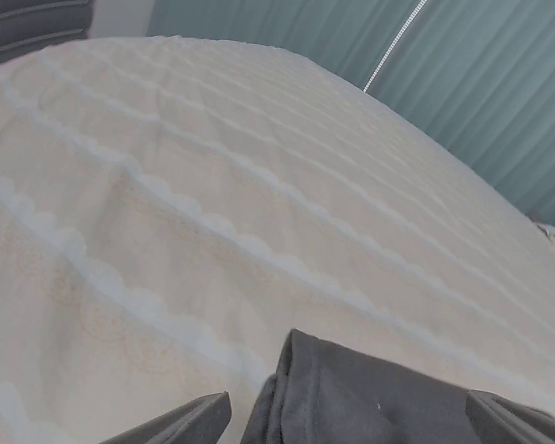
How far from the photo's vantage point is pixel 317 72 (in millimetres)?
905

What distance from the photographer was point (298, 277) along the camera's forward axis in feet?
0.56

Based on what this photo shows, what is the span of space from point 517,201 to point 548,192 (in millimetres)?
239

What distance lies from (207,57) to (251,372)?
1.906 feet

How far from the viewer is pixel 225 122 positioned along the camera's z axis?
30.1 centimetres

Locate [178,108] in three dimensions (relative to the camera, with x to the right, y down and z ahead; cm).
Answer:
(-11.4, -12.8, 28.7)

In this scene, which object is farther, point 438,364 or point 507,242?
point 507,242

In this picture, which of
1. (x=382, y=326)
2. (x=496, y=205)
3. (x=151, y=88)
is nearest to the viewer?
(x=382, y=326)

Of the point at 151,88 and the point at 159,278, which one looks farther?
the point at 151,88

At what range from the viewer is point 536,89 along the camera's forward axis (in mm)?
893

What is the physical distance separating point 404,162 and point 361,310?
16.01 inches

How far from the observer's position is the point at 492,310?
0.22 metres

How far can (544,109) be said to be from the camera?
0.91 m

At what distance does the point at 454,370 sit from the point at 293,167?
0.807 feet

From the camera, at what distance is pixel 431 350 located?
154 mm

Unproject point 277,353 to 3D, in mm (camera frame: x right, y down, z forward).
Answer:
(-3, 69, 126)

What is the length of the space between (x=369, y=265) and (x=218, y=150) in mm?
174

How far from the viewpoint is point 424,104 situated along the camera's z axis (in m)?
1.25

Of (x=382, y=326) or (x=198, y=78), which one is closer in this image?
(x=382, y=326)

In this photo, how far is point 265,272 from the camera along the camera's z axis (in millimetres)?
165

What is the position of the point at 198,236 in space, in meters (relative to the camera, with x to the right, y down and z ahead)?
(-0.051, 0.008, 0.169)

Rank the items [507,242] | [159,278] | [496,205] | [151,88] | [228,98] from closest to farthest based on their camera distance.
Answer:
[159,278] → [151,88] → [228,98] → [507,242] → [496,205]

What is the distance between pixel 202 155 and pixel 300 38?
5.004 ft
